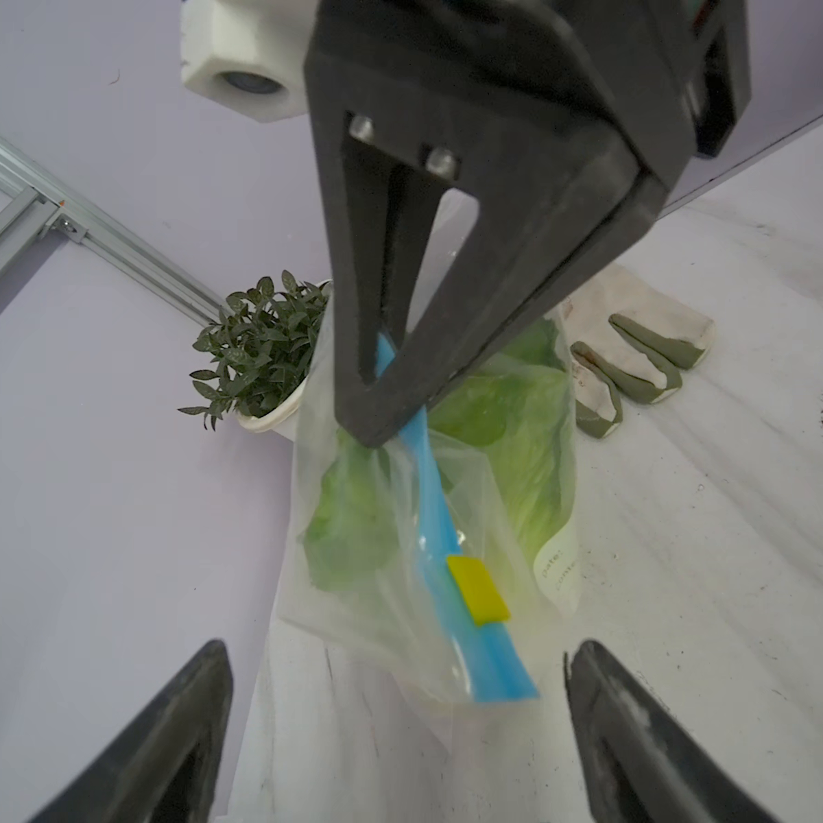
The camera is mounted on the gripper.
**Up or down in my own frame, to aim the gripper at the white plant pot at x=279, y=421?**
Move down.

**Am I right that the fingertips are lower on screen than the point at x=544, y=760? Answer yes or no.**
No.

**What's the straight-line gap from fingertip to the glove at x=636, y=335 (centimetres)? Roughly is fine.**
Around 33 cm to the glove at x=636, y=335.

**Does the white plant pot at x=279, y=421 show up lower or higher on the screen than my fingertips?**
In the photo, the white plant pot at x=279, y=421 appears higher than the fingertips.

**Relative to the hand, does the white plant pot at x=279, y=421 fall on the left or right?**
Hmm, left.

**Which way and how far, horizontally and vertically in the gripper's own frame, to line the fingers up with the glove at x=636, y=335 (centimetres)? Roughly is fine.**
Shift 18 cm right and 3 cm down.

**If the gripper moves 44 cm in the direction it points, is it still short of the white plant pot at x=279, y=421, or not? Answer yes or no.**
no

